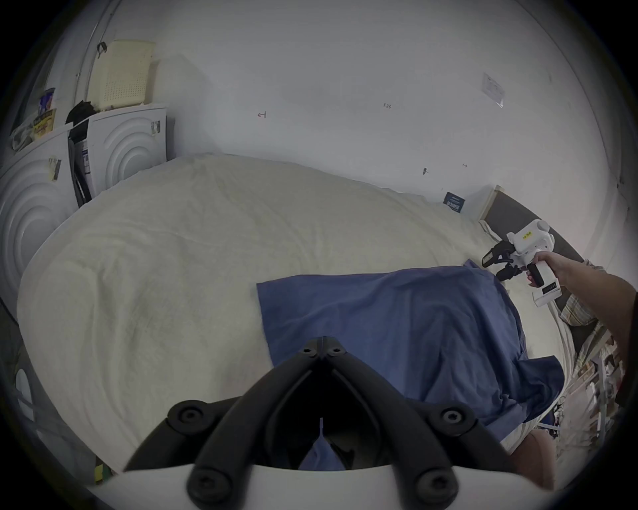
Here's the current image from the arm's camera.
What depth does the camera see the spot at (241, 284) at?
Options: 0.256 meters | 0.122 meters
0.256 meters
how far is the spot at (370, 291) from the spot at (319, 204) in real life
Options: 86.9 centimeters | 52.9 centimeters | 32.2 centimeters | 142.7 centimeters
32.2 centimeters
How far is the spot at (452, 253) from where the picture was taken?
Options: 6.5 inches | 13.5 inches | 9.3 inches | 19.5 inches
19.5 inches
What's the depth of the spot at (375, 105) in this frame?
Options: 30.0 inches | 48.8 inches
30.0 inches
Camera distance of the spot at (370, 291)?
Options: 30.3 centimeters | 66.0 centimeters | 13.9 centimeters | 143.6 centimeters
30.3 centimeters
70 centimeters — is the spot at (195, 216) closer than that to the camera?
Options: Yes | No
Yes
